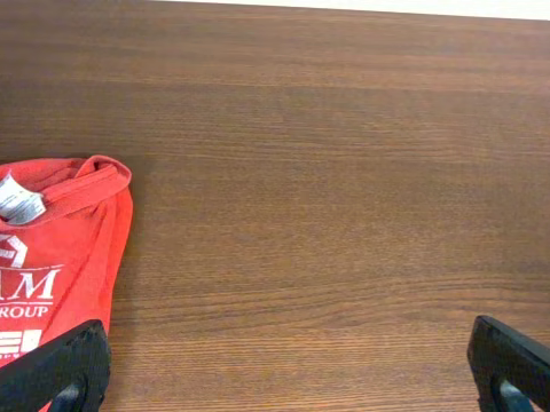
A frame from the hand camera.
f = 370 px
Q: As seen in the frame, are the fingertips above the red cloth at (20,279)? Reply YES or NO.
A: NO.
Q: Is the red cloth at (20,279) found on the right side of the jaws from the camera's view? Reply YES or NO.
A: NO
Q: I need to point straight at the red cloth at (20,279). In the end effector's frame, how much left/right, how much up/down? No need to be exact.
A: Go 20 cm to the left and 10 cm down.
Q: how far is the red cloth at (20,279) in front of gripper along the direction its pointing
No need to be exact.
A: Estimated 15 cm.
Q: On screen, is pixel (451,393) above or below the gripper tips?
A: In the 2D image, pixel (451,393) is below the gripper tips.
